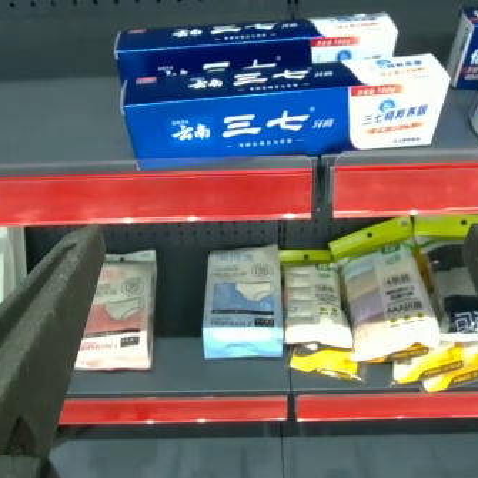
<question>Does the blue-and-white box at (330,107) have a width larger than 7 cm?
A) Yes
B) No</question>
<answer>B</answer>
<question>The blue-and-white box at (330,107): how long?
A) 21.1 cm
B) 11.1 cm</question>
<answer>A</answer>
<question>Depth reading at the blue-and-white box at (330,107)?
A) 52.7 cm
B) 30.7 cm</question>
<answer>B</answer>
